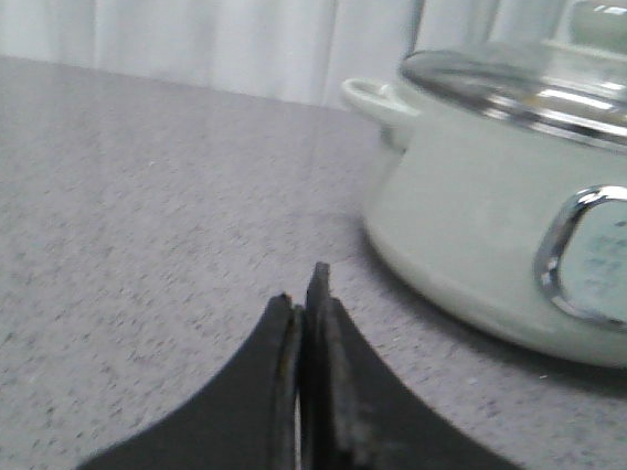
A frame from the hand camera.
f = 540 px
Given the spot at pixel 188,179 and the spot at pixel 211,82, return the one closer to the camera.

the spot at pixel 188,179

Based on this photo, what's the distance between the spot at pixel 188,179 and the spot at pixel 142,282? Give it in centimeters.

16.6 cm

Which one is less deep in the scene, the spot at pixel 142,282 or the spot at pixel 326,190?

the spot at pixel 142,282

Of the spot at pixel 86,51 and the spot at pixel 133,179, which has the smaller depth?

the spot at pixel 133,179

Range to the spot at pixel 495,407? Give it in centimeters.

27.7 cm

